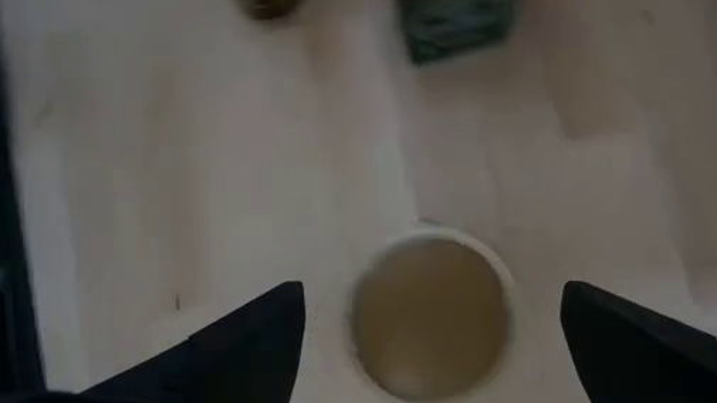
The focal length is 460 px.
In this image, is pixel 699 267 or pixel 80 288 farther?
pixel 80 288

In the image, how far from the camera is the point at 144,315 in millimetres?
285

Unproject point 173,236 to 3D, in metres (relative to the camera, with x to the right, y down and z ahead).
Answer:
(-0.112, 0.021, 0.286)

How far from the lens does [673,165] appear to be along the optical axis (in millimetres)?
233

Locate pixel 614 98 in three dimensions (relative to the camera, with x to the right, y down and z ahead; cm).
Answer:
(13.9, -5.6, 24.3)

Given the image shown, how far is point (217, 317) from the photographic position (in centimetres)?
27.5

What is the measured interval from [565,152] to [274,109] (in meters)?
0.17

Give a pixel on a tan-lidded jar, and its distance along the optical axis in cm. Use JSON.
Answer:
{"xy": [432, 314], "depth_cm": 13.9}

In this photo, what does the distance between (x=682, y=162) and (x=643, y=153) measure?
2.0cm

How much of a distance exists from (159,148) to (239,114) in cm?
5.5

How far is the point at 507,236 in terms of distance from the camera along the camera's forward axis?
246mm

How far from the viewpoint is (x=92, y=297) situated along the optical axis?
29.3 cm

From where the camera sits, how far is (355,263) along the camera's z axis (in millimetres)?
262

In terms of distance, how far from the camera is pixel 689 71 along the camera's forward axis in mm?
236

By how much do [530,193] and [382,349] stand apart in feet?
0.48

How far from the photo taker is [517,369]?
0.780 feet

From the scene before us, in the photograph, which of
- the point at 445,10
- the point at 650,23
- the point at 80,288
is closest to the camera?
the point at 445,10

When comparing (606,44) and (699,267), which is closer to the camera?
(699,267)
